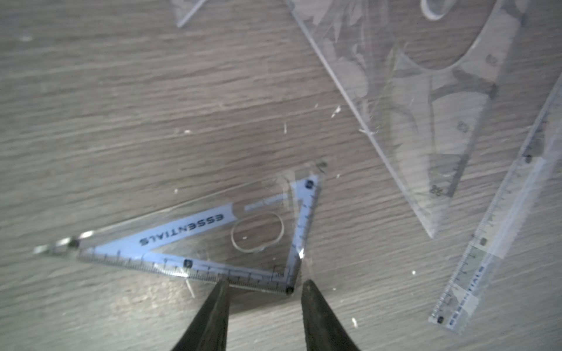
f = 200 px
<question>How far does the straight ruler at (495, 228) sit from the gripper fingertips?</question>
<answer>13.0 cm</answer>
<question>Find how much the set square at (194, 230) is above or below the end effector axis, per the wrist camera.</question>
<answer>up by 2.6 cm</answer>
<question>How far in front of the tool tip does the set square at (194, 230) sit along the tool axis, ignoring sideways offset?</question>
<answer>0.9 cm</answer>
<question>Is the set square at (194, 230) right of the gripper or left of it?</question>
<answer>left</answer>
